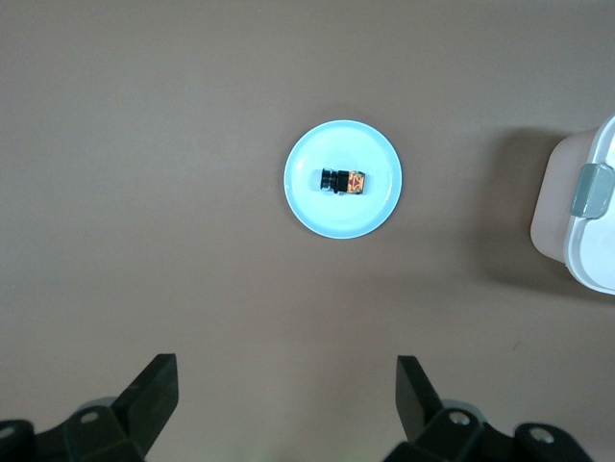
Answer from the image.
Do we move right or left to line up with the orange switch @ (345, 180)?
Should be right.

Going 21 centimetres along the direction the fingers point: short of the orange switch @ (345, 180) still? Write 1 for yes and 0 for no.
1

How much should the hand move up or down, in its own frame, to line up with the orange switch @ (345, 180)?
The gripper should go 11.0 centimetres up.

